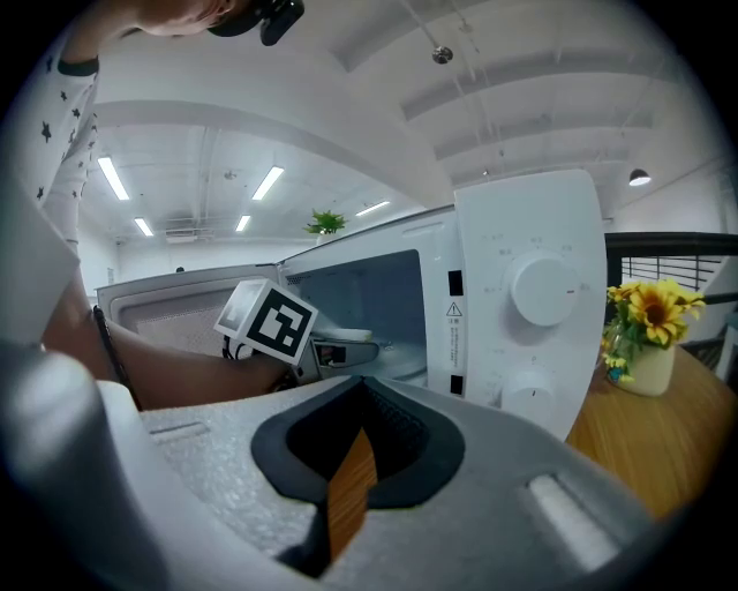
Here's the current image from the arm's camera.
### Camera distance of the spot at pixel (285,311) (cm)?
16.0cm.

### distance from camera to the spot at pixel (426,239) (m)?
0.155m.

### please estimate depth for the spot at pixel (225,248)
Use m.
4.423m.

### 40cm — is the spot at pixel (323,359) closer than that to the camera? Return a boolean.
True

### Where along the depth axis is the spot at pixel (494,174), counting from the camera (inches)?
130.8in.

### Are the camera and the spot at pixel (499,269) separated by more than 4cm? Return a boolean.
True

